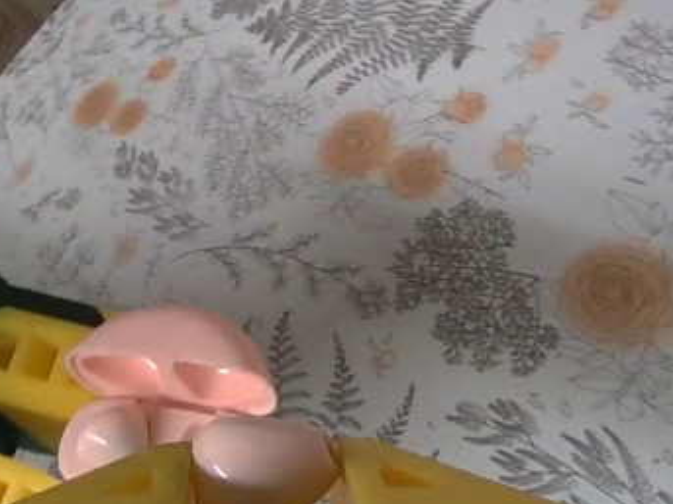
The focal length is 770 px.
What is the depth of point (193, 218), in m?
0.416
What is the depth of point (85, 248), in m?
0.450
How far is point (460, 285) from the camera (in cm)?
31.4
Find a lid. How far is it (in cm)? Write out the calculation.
Position in the image: (193, 357)
Endpoints: (79, 343), (266, 367)
Span in pixels = √((266 − 79)² + (367 − 343)²) = 189 px
Actual span ≈ 4.1 cm
Depth = focal length × actual span ÷ span in pixels = 770 × 4.1 ÷ 189 = 16.7 cm
